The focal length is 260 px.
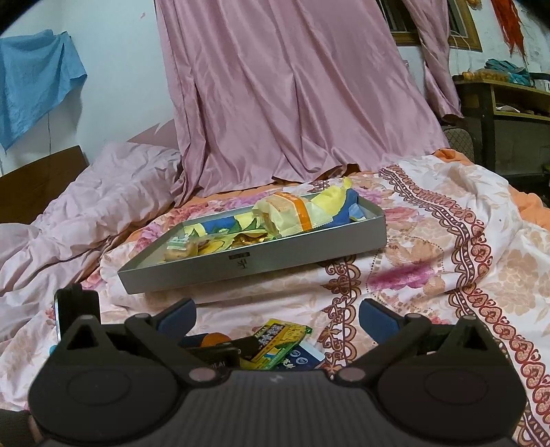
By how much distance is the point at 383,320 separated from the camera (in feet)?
0.327

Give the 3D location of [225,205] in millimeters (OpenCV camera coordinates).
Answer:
(-135, -86, 644)

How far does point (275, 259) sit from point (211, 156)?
922mm

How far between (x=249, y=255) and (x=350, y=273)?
0.389ft

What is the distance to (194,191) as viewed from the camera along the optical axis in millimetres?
1042

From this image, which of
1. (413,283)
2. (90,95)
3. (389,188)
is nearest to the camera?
(413,283)

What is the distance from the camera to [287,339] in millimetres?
267

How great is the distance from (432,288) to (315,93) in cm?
86.3

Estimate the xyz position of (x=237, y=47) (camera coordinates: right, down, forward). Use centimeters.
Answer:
(-16.6, -77.8, 81.1)

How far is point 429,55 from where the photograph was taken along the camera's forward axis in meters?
0.807

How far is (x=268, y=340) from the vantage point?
26.7 cm

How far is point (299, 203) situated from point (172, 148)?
47.65 inches

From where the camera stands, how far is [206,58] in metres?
0.887

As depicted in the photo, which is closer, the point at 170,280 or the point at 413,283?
the point at 413,283

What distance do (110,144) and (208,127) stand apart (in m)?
0.655

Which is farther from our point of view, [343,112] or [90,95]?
[90,95]

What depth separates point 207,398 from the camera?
0.152ft

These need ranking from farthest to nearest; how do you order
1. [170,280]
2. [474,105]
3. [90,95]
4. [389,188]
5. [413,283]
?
[90,95], [474,105], [389,188], [170,280], [413,283]

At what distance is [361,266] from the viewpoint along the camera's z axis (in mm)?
285

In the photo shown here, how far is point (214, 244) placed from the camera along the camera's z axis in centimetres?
42.6

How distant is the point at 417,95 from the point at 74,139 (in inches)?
85.44

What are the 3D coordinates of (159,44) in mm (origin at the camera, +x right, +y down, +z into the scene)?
(-693, -1134, 1042)
